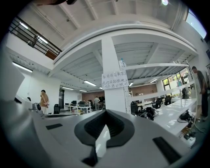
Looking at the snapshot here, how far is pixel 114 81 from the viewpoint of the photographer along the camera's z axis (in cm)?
52.9

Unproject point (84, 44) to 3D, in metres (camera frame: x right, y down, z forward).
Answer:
(-0.554, -1.047, 0.987)

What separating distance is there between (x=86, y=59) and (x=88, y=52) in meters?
0.569

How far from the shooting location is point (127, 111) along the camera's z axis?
0.434m

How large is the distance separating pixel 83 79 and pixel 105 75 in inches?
121.76

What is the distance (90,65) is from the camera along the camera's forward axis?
78.21 inches

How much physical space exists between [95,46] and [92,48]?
12.1cm

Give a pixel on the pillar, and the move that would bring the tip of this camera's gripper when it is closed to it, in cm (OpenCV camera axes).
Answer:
(111,56), offset (8.1, -45.2, 51.9)

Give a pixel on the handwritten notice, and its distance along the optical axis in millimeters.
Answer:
[114,80], 531 millimeters

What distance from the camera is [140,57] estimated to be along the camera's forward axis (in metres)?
1.685

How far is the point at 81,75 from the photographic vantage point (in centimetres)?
269.4

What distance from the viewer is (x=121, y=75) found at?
0.520 meters

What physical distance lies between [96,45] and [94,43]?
6.3 cm

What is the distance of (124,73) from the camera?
515 millimetres

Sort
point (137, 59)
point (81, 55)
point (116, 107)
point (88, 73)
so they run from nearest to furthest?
point (116, 107), point (81, 55), point (137, 59), point (88, 73)

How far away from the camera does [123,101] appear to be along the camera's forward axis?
46.6 cm

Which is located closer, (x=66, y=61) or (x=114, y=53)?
(x=114, y=53)

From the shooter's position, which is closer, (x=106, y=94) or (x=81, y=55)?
(x=106, y=94)

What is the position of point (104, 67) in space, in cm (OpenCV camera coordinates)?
(-2.1, -22.4, 62.0)
